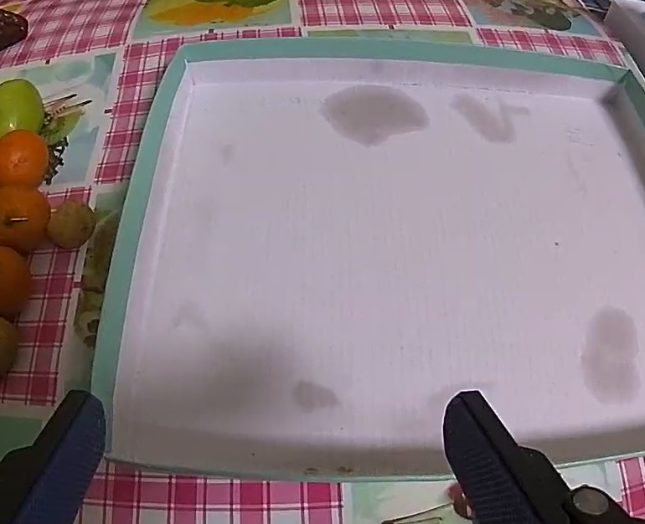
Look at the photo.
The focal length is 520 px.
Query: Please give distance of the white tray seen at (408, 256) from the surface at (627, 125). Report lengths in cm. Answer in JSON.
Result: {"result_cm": 18.8}
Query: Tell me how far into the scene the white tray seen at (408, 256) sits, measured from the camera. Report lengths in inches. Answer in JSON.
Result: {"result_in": 9.2}
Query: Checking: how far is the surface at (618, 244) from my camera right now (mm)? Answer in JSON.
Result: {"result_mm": 240}
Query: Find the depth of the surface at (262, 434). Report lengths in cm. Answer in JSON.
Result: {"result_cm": 19.2}
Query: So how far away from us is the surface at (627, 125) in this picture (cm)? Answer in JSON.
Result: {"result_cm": 28.2}
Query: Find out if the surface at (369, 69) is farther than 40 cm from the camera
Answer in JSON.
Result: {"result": false}
